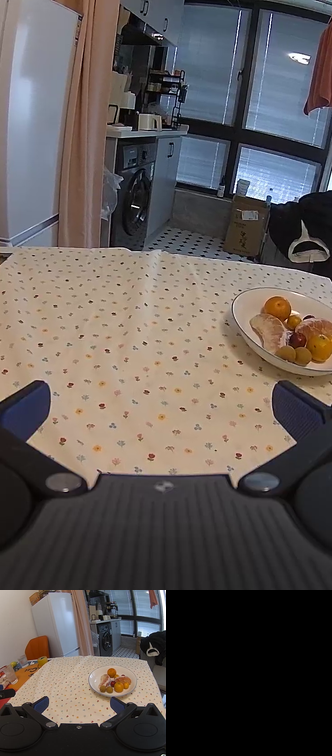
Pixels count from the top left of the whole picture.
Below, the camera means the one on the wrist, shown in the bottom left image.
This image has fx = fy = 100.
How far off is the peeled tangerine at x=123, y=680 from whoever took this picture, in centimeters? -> 36.9
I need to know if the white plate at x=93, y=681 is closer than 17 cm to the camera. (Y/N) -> N
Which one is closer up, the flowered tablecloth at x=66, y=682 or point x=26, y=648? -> flowered tablecloth at x=66, y=682
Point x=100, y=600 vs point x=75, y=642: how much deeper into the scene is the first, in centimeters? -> 91.1
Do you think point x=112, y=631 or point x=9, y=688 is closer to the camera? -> point x=9, y=688
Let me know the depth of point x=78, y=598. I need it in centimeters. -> 104.7
